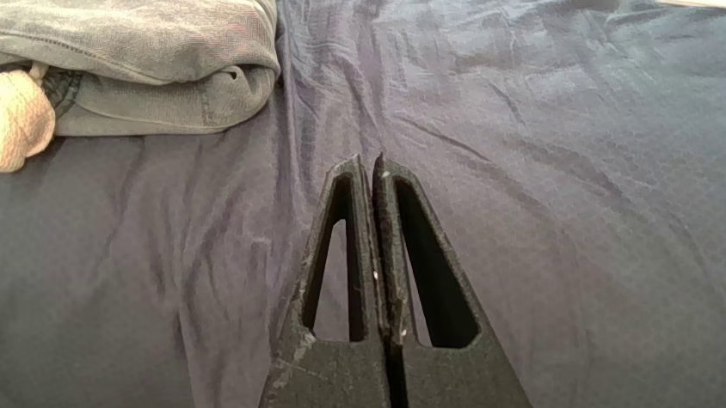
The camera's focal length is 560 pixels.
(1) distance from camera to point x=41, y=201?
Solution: Close to 14.2 in.
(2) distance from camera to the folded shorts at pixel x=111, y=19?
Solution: Close to 13.9 in.
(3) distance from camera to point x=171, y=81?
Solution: Close to 14.3 in.
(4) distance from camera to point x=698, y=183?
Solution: Close to 14.8 in.
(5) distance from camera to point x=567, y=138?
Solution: Close to 15.5 in.
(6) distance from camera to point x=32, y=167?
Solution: Close to 14.9 in.
